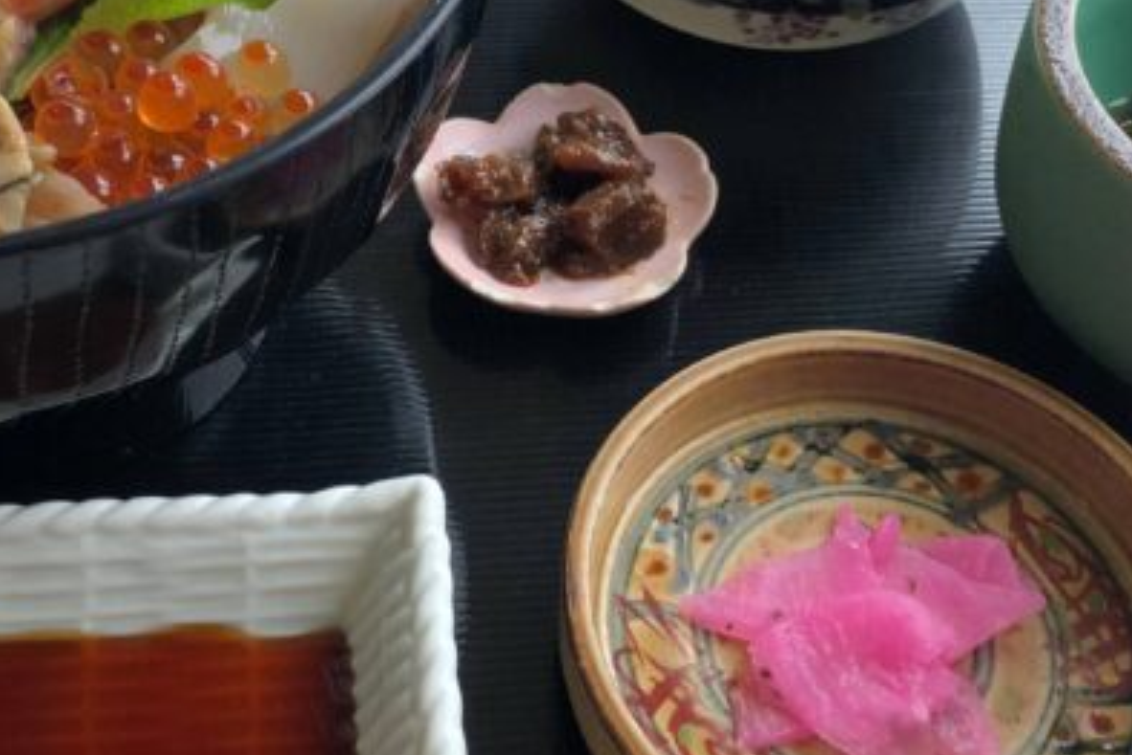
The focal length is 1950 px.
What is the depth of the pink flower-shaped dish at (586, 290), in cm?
35.5
